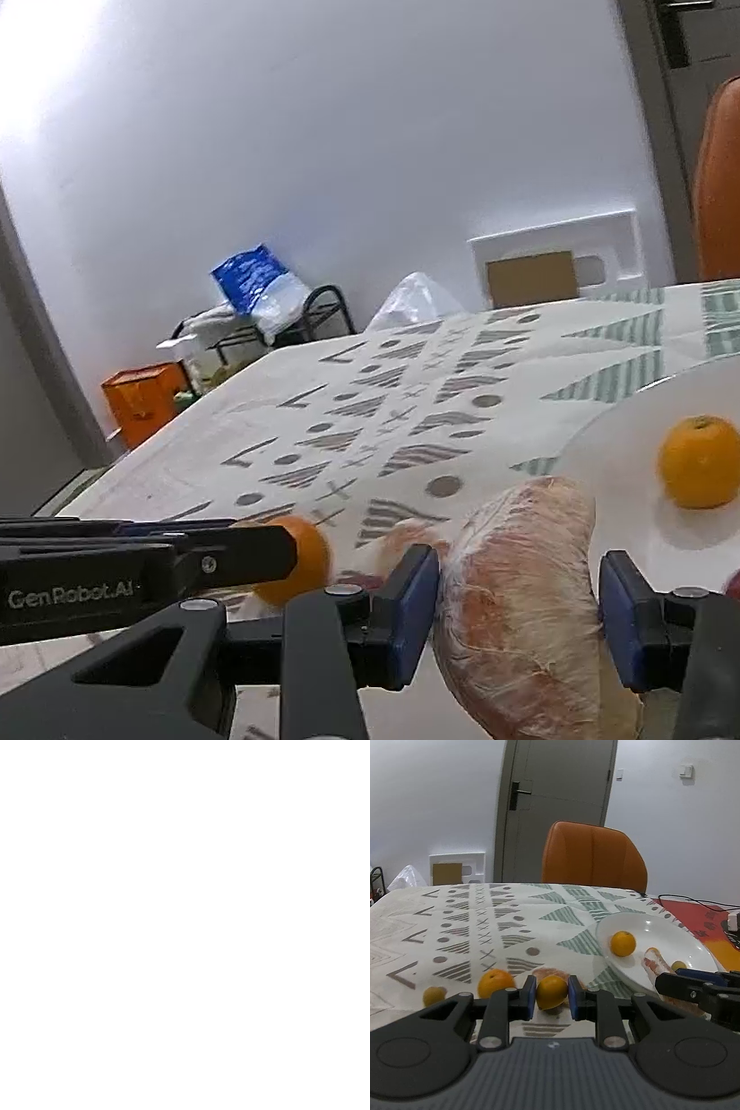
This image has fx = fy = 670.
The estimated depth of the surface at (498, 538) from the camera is 125 mm.
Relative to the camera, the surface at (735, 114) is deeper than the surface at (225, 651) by 519 mm.
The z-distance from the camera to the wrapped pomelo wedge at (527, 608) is 110 mm.
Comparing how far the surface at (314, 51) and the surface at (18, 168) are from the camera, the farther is the surface at (18, 168).
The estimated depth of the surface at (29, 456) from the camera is 2623 mm.
